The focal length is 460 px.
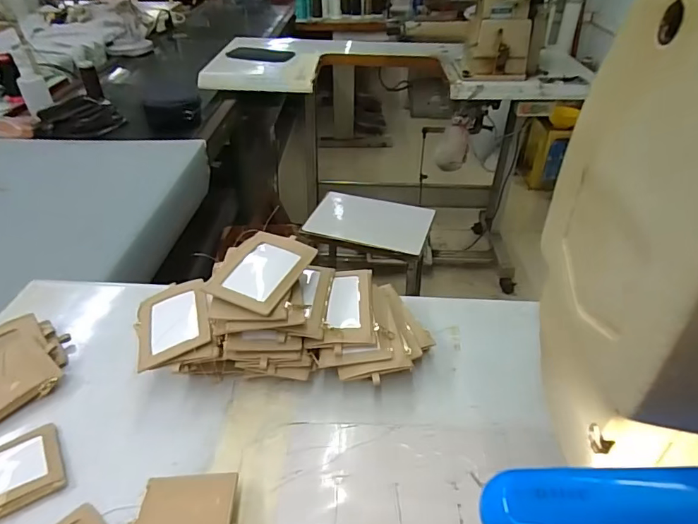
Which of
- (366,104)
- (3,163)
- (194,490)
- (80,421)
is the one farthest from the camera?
(366,104)

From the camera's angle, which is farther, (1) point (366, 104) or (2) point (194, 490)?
(1) point (366, 104)

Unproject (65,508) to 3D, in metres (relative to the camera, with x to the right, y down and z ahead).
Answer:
(-0.237, 0.206, 0.388)

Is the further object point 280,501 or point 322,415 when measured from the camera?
point 322,415

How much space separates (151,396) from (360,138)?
2.245 meters

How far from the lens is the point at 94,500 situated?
0.394 metres

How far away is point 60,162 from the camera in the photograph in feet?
3.692

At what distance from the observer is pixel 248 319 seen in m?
0.437

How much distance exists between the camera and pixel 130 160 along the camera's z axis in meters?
1.207

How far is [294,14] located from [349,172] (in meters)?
0.856

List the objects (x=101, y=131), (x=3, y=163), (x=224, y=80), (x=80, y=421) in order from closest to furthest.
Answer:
(x=80, y=421)
(x=3, y=163)
(x=101, y=131)
(x=224, y=80)

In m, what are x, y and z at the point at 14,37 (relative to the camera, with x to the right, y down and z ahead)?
(-0.981, -0.657, 1.360)

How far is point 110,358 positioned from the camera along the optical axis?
52.2cm

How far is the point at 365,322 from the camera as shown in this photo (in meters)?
0.482

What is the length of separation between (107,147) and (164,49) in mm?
1057

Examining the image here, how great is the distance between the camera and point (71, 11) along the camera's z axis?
1854 mm

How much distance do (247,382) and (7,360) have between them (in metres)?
0.251

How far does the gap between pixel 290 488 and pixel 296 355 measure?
4.69 inches

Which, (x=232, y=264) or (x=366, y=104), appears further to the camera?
(x=366, y=104)

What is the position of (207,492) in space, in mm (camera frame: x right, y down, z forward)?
(-115, 187, 377)

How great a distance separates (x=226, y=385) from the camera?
1.607 ft

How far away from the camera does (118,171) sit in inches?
46.96

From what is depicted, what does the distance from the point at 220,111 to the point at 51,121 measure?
0.414 m
